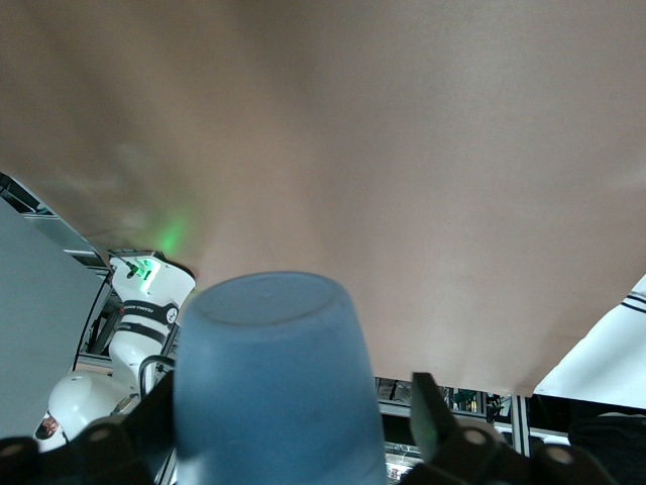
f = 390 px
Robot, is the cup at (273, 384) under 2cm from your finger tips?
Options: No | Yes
No
